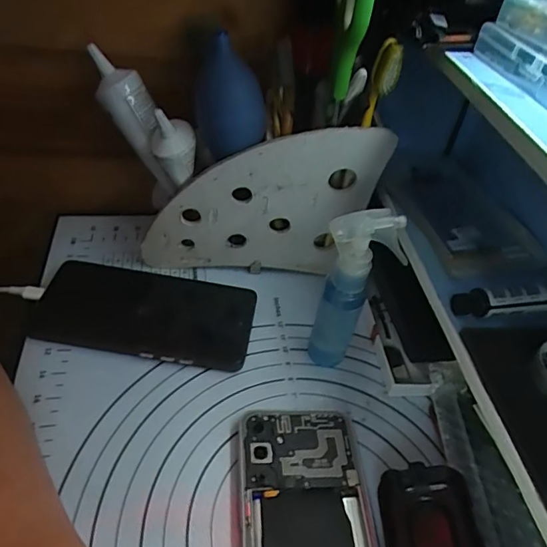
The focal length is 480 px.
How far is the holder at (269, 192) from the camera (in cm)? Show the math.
Endpoints: (142, 256), (397, 139)
Actual span: about 21.9 cm
Apparent span = sqrt((397 - 142)^2 + (256 - 139)^2) = 281 px
Distance from the camera = focal length * actual span / apparent span = 480 * 21.9 / 281 = 37.4 cm
